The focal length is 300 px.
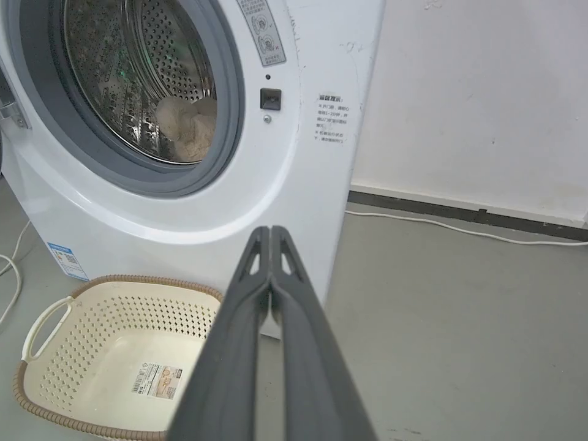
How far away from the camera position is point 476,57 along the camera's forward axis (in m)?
0.683

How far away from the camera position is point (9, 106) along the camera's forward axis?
0.388 metres

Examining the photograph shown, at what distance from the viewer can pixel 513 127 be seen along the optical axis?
0.753 m

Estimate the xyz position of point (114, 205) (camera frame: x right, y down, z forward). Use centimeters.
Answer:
(-30.8, -2.6, 48.4)

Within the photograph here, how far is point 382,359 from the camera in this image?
60.5cm

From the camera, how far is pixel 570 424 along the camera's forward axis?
0.532 meters

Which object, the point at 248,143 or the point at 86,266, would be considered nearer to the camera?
the point at 248,143

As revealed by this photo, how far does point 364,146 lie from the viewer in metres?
0.870

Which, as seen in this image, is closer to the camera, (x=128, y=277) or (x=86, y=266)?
(x=128, y=277)

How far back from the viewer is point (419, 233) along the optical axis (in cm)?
89.6

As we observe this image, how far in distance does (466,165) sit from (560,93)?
0.778ft

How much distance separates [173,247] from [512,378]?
0.671 m

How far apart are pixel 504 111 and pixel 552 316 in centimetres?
47.6

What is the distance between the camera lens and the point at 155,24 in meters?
0.531

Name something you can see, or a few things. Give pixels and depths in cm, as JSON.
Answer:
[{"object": "plush laundry", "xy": [185, 131], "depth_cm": 54.9}]

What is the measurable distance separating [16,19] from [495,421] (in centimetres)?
93.1

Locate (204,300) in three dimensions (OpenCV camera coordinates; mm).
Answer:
(-162, 143, 525)

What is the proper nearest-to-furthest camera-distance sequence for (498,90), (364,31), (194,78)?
(364,31) < (194,78) < (498,90)
